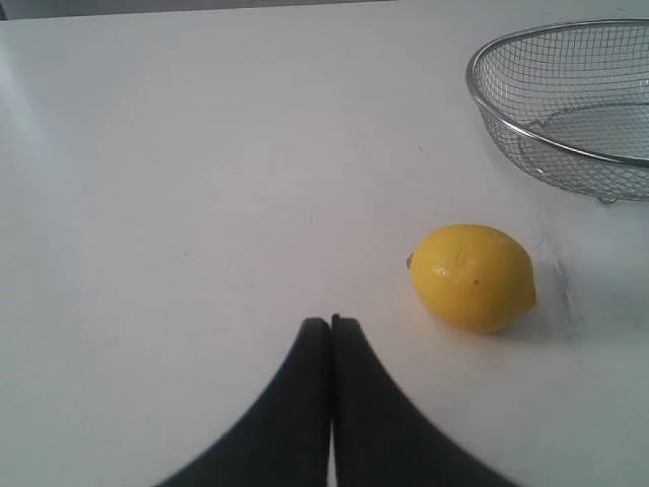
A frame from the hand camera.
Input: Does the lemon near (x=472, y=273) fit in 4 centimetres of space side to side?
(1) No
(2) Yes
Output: (1)
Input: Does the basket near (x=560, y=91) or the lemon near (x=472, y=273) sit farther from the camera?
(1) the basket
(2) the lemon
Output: (1)
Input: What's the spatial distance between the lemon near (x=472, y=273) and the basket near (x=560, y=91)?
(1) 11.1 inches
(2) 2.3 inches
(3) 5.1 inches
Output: (1)
